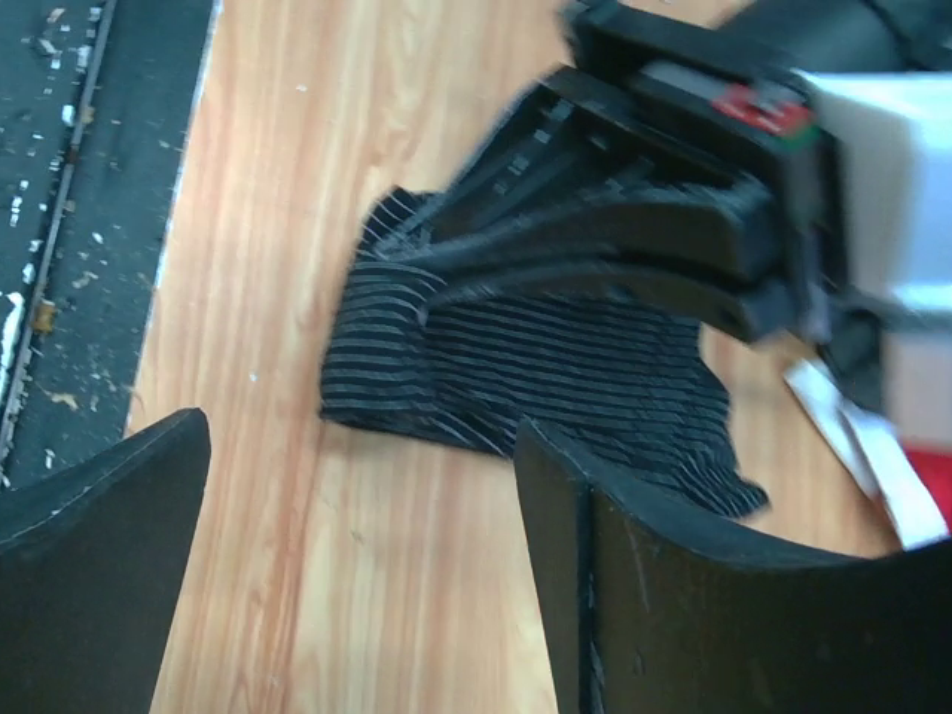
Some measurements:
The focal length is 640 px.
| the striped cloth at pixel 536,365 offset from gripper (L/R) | right 69 millimetres |
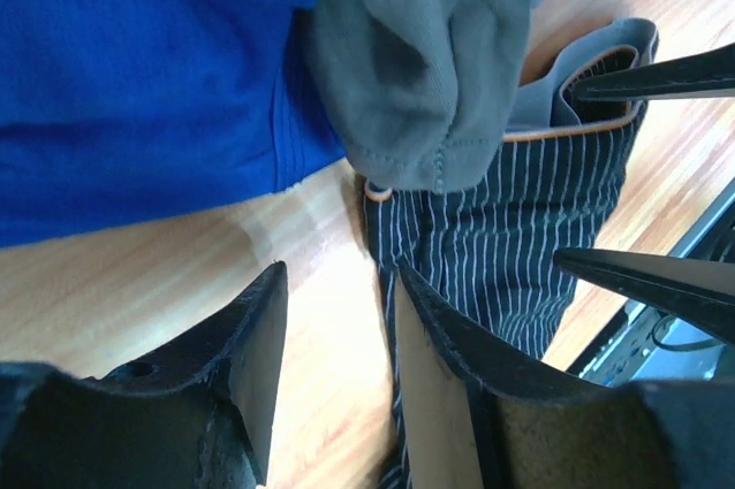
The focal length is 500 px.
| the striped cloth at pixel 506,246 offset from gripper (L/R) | right 65 millimetres |
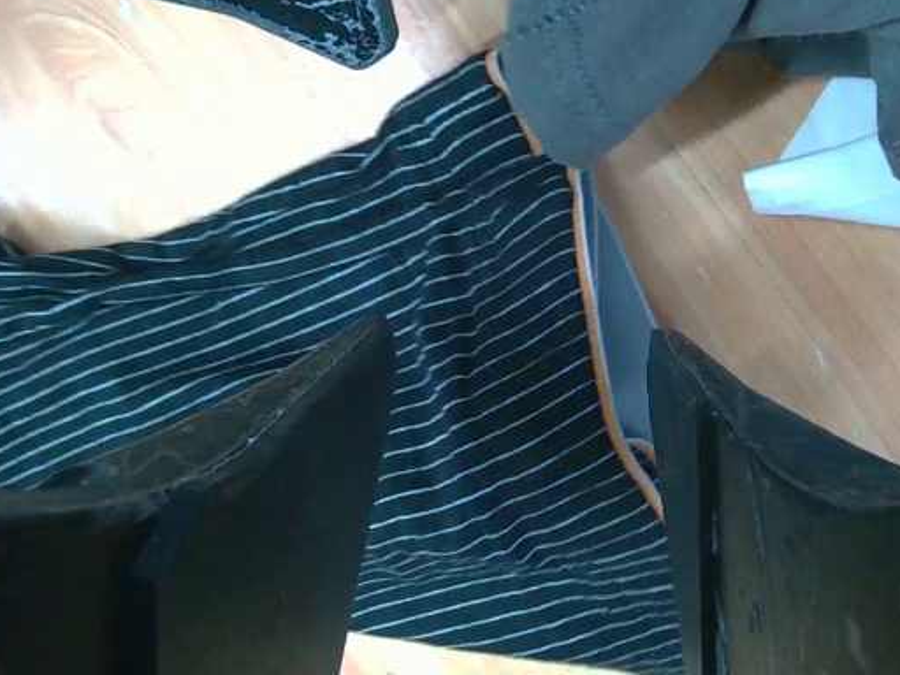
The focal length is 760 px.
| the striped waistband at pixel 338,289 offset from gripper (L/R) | left 48 millimetres |
